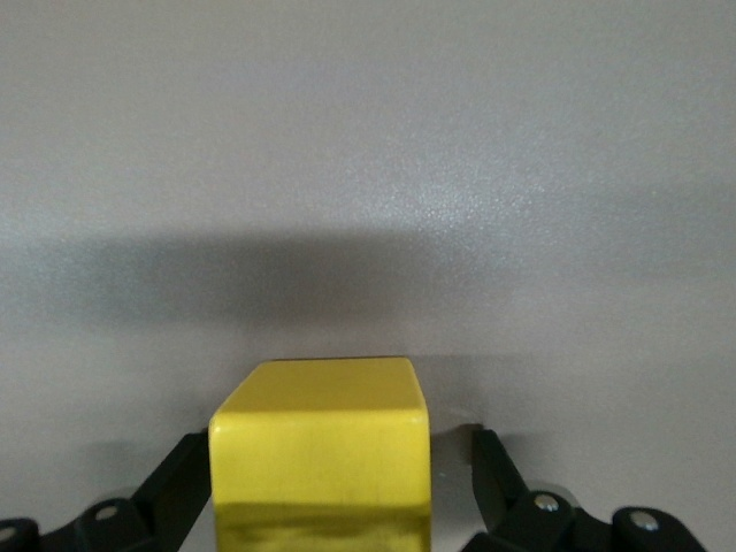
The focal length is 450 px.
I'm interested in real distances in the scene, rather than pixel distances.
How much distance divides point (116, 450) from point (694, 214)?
20.7 cm

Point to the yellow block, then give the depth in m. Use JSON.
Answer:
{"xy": [320, 453], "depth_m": 0.101}

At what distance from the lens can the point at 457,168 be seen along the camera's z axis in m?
0.143

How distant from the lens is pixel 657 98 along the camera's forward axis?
0.463ft

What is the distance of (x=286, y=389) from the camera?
0.118m

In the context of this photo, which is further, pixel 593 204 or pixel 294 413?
pixel 593 204

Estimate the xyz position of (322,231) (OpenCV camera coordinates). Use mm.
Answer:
(-16, -15, 144)

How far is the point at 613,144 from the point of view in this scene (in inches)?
5.59

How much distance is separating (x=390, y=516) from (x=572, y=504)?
0.142 feet

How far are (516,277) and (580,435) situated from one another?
5.8 cm

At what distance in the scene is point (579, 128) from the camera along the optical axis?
0.465 ft

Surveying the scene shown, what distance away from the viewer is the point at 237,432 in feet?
0.330

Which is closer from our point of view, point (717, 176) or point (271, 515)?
point (271, 515)

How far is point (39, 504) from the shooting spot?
5.90 inches

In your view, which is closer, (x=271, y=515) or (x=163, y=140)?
(x=271, y=515)

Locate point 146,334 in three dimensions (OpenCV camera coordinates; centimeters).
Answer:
(-7.4, 1.9, 14.6)

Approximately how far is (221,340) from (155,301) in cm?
2.5

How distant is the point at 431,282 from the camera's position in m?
0.145
